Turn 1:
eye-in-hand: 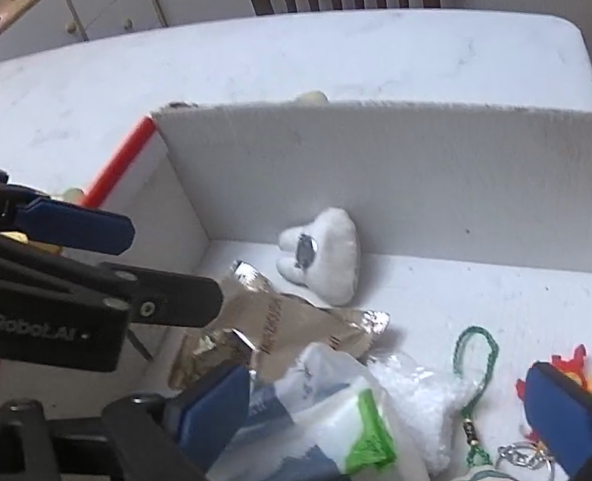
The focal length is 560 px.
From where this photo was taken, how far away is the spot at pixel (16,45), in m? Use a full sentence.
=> The range from the camera to the spot at pixel (16,45) is 0.987 meters.
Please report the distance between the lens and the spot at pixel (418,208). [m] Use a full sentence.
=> From the viewpoint of this photo, the spot at pixel (418,208) is 0.303 meters away.
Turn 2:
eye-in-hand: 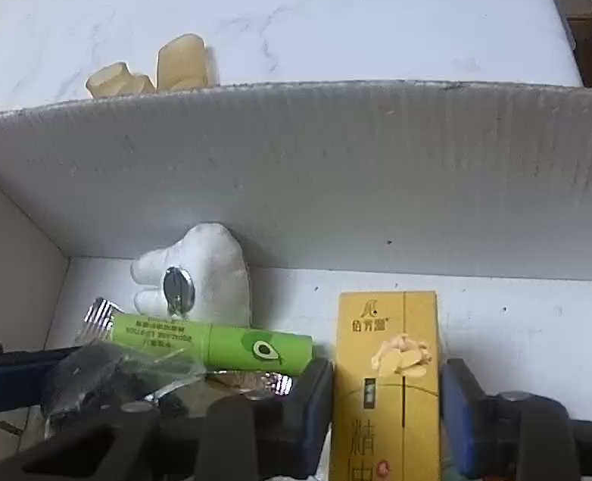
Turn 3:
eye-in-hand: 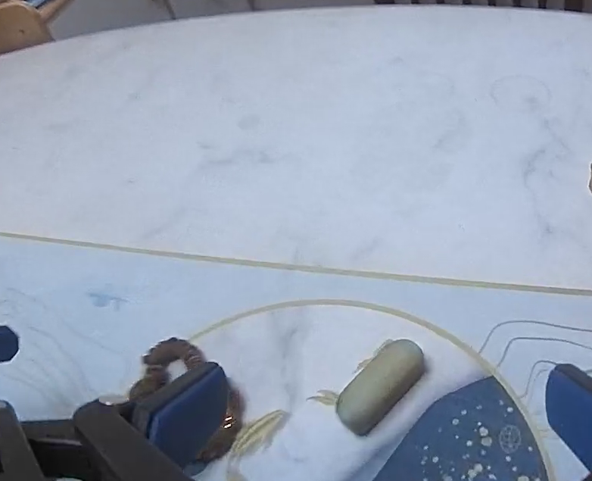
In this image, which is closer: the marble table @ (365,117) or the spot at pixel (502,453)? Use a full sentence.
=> Of the marble table @ (365,117) and the spot at pixel (502,453), the shallower in depth is the spot at pixel (502,453).
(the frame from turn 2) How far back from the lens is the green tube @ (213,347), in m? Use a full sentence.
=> The z-distance from the camera to the green tube @ (213,347) is 0.213 meters.
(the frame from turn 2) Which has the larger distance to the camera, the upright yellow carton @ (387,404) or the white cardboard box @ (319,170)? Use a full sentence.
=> Of the upright yellow carton @ (387,404) and the white cardboard box @ (319,170), the one with the larger depth is the white cardboard box.
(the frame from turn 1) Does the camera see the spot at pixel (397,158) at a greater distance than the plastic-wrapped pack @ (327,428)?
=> yes
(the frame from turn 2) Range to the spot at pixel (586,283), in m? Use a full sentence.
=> The spot at pixel (586,283) is at a depth of 0.212 meters.
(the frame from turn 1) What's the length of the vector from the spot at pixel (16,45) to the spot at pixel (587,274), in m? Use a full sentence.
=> The distance of the spot at pixel (16,45) from the spot at pixel (587,274) is about 1.092 meters.
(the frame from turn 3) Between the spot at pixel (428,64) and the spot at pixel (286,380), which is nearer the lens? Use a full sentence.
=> When the spot at pixel (286,380) and the spot at pixel (428,64) are compared by distance to the camera, the closer is the spot at pixel (286,380).
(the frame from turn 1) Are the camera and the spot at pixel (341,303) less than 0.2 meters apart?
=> no
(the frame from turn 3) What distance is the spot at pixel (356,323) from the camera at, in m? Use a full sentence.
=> Looking through the camera, the spot at pixel (356,323) is about 0.303 meters away.
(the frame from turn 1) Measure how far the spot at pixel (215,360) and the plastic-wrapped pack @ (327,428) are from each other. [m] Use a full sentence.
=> Taking depth into account, the spot at pixel (215,360) and the plastic-wrapped pack @ (327,428) are 0.089 meters apart.
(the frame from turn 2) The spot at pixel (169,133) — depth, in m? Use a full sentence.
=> From the lens, the spot at pixel (169,133) is about 0.189 meters away.
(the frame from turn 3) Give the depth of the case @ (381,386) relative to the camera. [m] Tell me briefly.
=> The case @ (381,386) lies at roughly 0.256 meters from the camera.
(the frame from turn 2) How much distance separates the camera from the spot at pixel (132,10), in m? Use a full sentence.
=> The z-distance from the camera to the spot at pixel (132,10) is 0.413 meters.
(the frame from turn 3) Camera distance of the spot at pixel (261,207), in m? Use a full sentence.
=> The range from the camera to the spot at pixel (261,207) is 0.379 meters.
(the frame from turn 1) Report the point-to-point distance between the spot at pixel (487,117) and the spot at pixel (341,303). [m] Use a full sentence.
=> Between the spot at pixel (487,117) and the spot at pixel (341,303), the distance is 0.133 meters.
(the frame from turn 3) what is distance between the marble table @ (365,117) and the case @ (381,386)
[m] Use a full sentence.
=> The segment joining the marble table @ (365,117) and the case @ (381,386) has a length of 0.220 meters.
